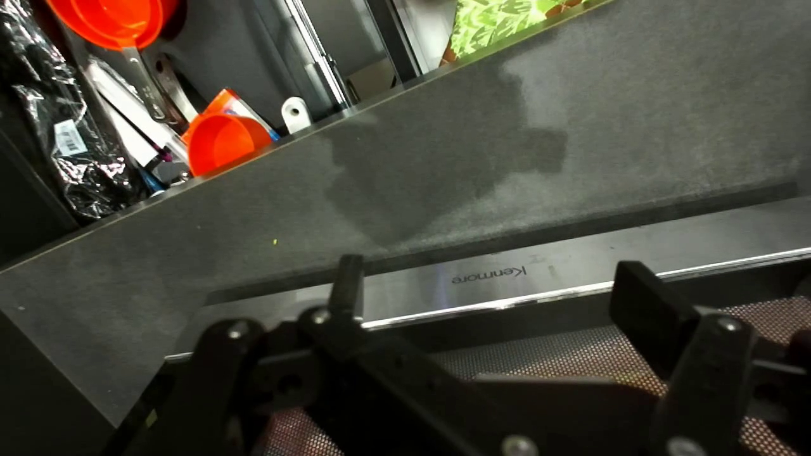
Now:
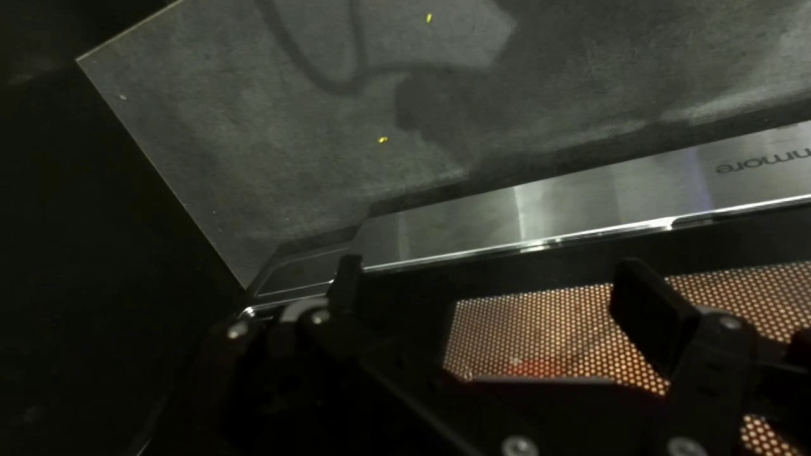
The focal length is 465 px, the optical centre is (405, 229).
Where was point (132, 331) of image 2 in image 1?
out of view
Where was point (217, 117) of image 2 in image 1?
[111, 316]
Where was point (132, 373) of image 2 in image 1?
out of view
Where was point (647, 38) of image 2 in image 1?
[421, 248]
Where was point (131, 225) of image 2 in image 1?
[27, 420]
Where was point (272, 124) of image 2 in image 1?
[161, 317]
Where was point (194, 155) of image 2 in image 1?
[89, 347]
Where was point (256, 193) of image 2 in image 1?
[149, 371]
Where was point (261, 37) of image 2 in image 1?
[148, 259]
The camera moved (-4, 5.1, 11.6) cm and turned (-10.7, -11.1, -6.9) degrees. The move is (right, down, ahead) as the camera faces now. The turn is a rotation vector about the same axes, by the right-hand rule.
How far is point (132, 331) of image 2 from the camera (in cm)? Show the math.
In image 1: out of view, so can't triangulate
Depth ~ 35.4 cm
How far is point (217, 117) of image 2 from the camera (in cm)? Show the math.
In image 1: (111, 316)
Lens distortion: small
Without the rotation = (111, 316) rotated by (10.7, 11.1, 6.9) degrees = (224, 197)
Parallax in y = 197 - 117 = 80 px
Pixels from centre = 197 - 229 = -32 px
Depth = (focal length * move down - pixels from centre * move ahead) / parallax = (465 * 5.1 - (-32) * 11.6) / 80 = (2371.5 - (-371.2)) / 80 = 2742.7 / 80 = 34.3 cm
